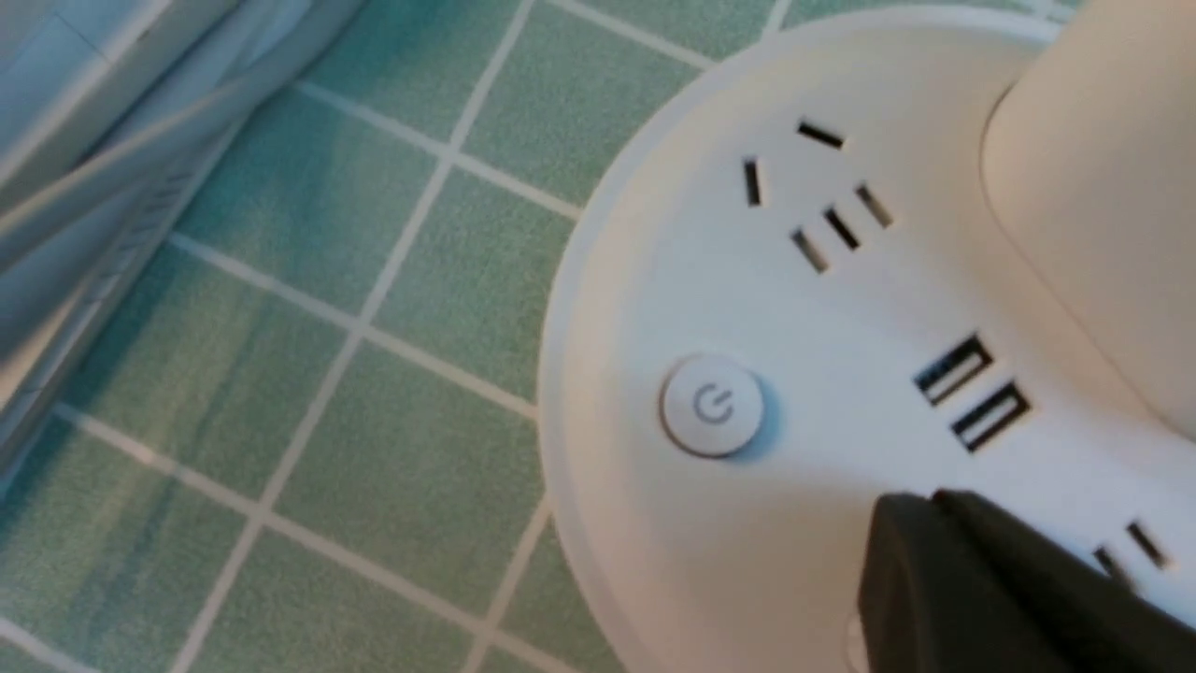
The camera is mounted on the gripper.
gripper opening for the power-symbol button near (712,398)	1.5 centimetres
